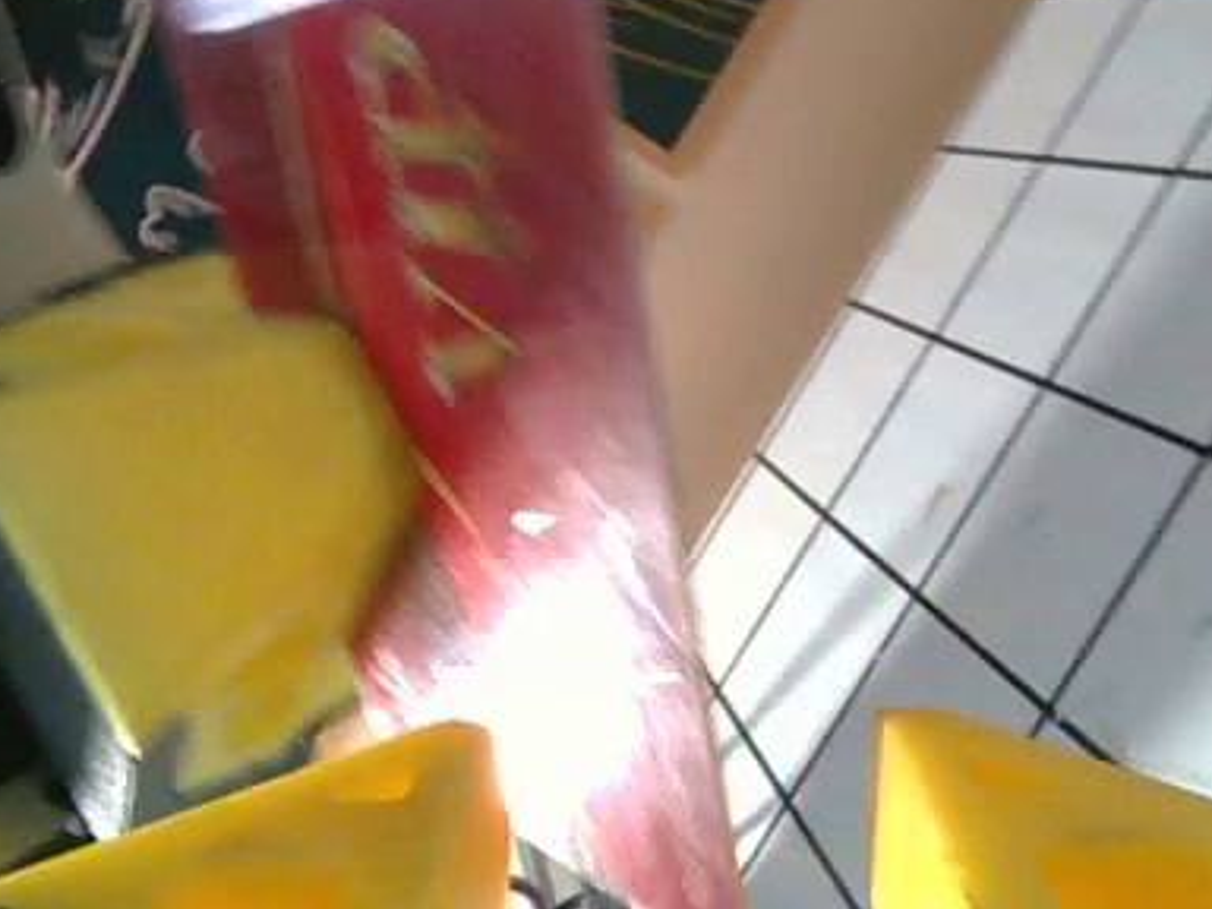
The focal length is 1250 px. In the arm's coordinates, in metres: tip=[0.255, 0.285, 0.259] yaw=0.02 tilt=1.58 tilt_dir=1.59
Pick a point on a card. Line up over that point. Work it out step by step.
Card: pixel (452, 339)
Going straight down, the gripper lands at: (683, 779)
Offset right in the image ≈ 0.013 m (as if seen from straight overhead; perspective puts the point's pixel left of the landing spot)
Offset up in the image ≈ 0.016 m
Image right, in the arm's axes = (cos(yaw), sin(yaw)) = (cos(0.02), sin(0.02)) = (1.000, 0.020)
Image up, in the arm's axes = (-sin(yaw), cos(yaw)) = (-0.020, 1.000)
Move = offset right · image right + offset up · image up = 0.013 · (1.000, 0.020) + 0.016 · (-0.020, 1.000) = (0.013, 0.016) m
Target = tip + move = (0.255, 0.285) + (0.013, 0.016) = (0.268, 0.301) m
Distance to move = √(0.013² + 0.016²) = 0.021 m
Lined up to begin with (within 0.02 m)? 0.021 ≥ 0.02, so no
